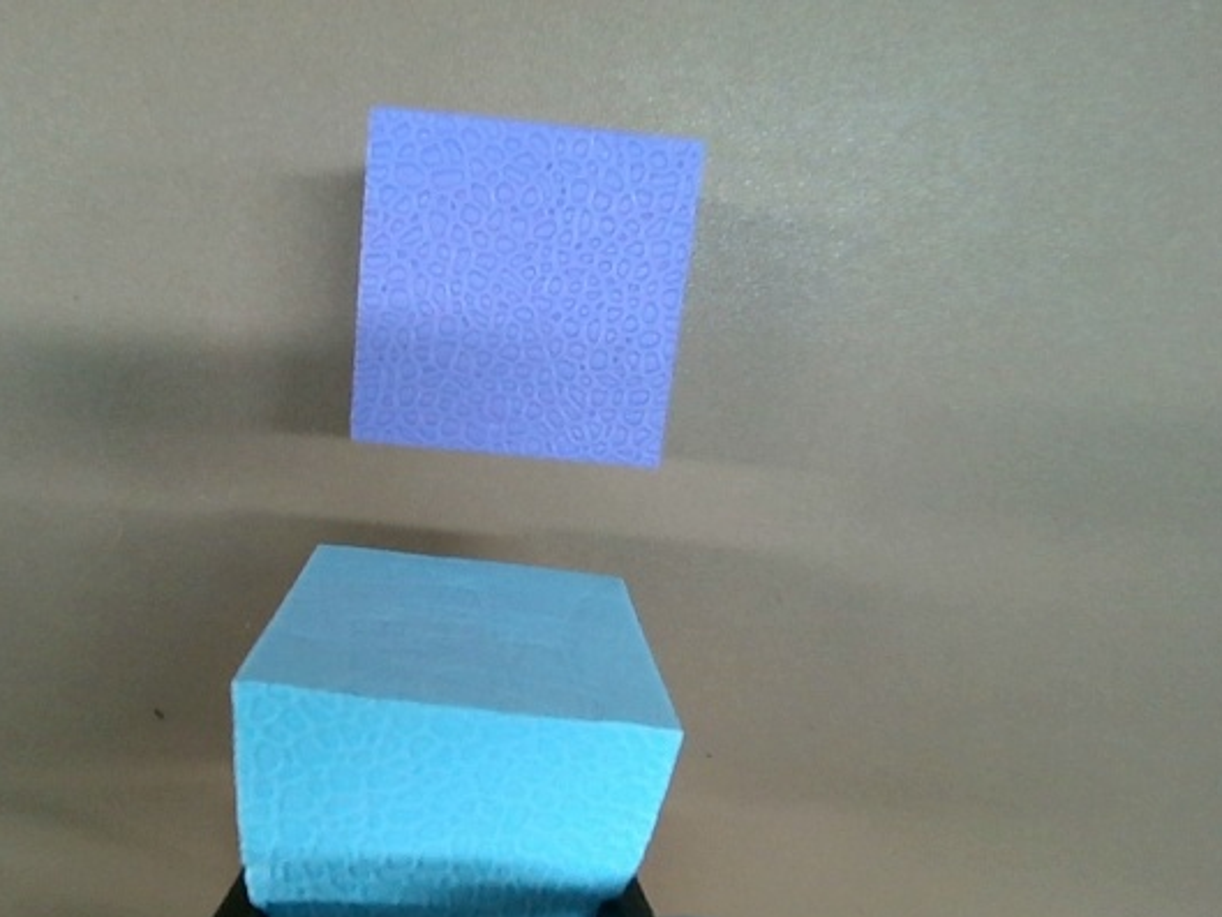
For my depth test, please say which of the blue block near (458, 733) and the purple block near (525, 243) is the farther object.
The purple block.

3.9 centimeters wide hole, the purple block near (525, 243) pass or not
No.

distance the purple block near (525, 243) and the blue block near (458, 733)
87 millimeters.

